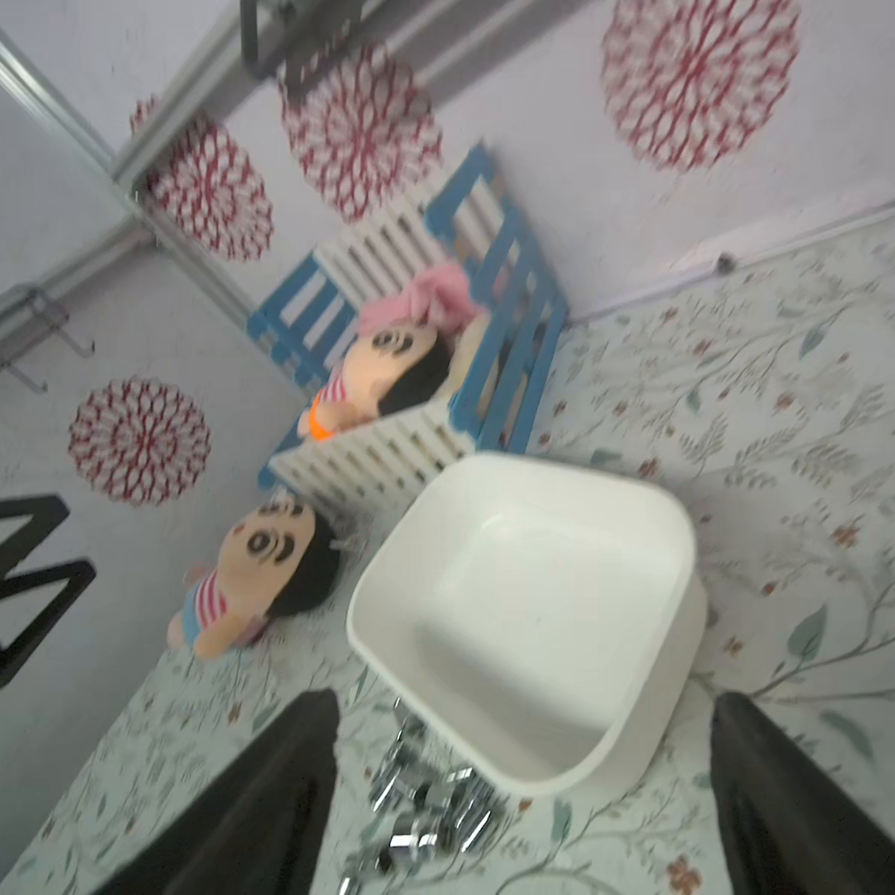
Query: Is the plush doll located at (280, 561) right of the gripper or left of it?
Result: left
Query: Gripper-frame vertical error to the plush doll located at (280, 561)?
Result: down 22.0 centimetres
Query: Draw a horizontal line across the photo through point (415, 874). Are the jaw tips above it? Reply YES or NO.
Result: YES
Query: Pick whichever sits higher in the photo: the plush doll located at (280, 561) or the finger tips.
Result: the plush doll located at (280, 561)
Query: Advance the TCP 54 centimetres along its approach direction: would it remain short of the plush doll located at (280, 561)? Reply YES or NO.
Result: NO
